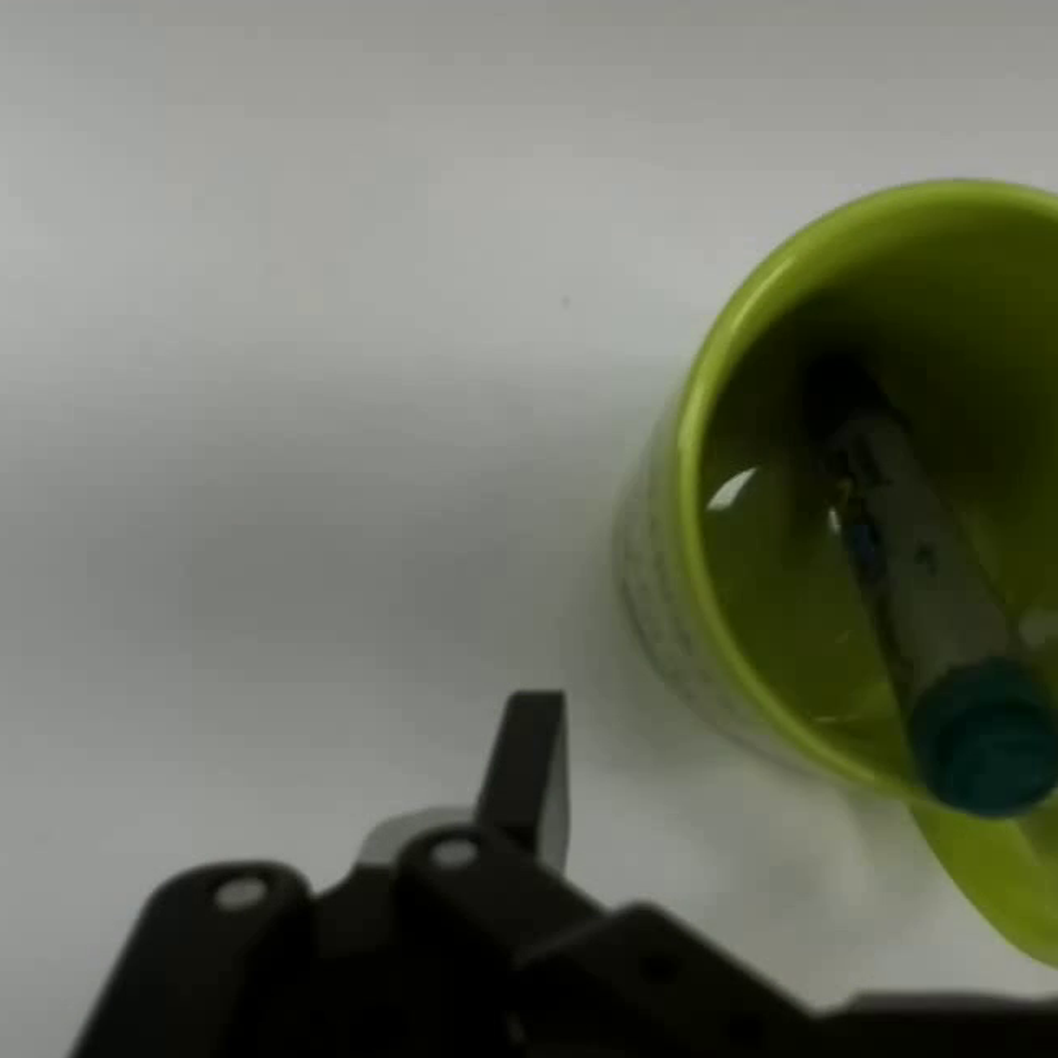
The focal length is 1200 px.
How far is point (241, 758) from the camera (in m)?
0.239
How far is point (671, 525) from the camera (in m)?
0.162
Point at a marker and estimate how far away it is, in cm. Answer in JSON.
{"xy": [988, 740], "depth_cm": 14.8}
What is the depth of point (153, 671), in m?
0.237
